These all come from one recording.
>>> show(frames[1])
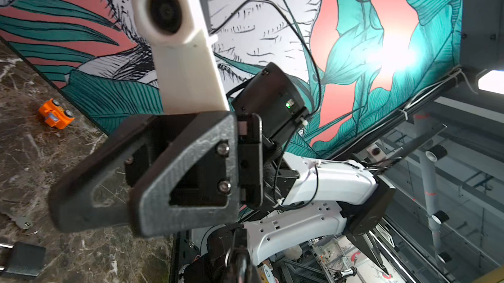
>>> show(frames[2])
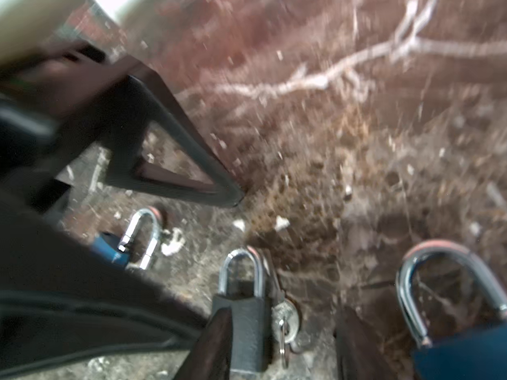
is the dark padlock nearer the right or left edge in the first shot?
left
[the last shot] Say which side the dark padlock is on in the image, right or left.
right
